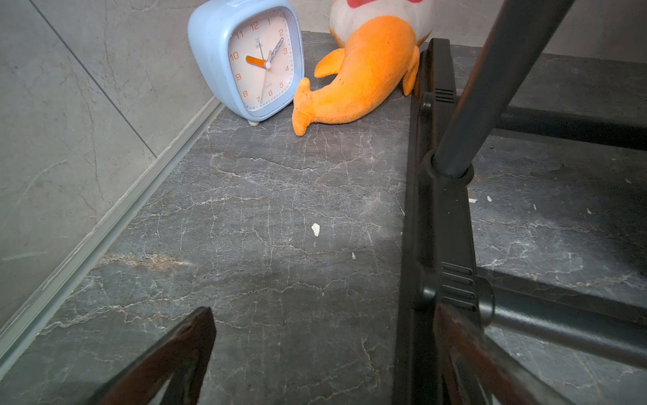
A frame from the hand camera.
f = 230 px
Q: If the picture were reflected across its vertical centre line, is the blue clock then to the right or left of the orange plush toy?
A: Right
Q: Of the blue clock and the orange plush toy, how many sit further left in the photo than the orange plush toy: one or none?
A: One
